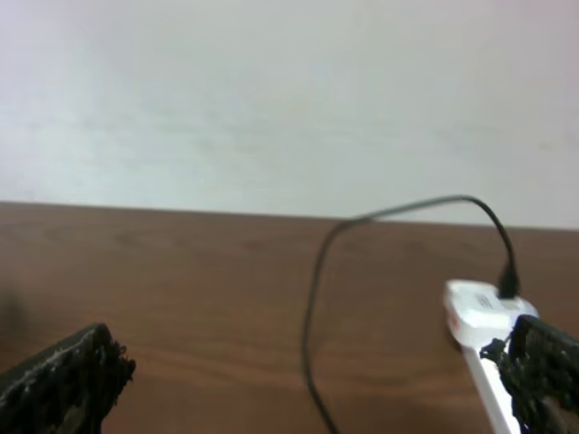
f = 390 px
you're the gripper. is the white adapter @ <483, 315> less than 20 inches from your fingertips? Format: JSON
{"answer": true}
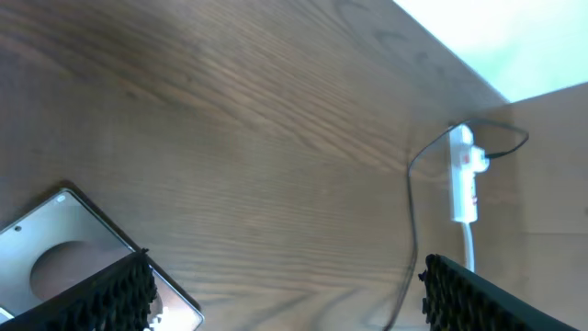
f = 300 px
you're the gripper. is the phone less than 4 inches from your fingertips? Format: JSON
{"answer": false}
